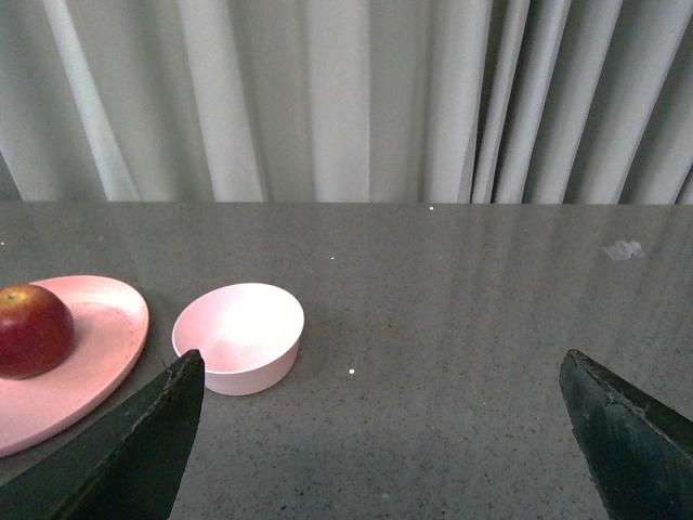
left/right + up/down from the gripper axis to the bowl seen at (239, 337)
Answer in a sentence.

Aligning the claw with the bowl seen at (239, 337) in the gripper frame takes 11.9 centimeters to the left and 21.6 centimeters down.

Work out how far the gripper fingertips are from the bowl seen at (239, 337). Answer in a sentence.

From the end effector fingertips to the bowl seen at (239, 337) it is 36.5 centimeters.

